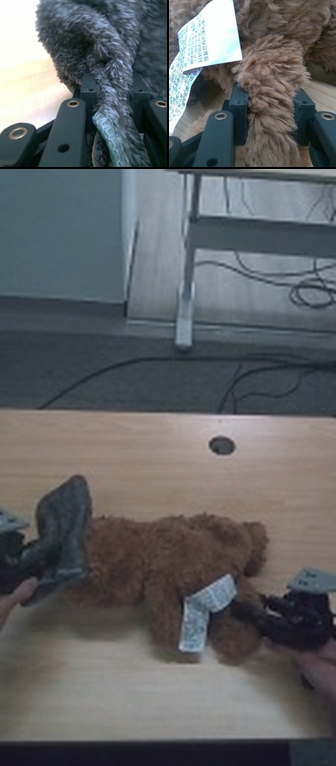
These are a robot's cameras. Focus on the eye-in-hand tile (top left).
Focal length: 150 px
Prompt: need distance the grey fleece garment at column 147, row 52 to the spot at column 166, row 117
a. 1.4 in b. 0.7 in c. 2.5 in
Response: c

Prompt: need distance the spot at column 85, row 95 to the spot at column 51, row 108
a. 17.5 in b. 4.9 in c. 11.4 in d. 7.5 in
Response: b

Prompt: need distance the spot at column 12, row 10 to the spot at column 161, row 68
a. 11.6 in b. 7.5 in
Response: a

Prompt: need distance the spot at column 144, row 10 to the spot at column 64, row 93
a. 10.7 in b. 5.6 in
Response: b

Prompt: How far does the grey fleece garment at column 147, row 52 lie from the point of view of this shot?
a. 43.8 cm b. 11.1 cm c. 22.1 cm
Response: b

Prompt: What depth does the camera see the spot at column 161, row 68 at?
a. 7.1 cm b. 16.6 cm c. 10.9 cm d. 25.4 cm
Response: c

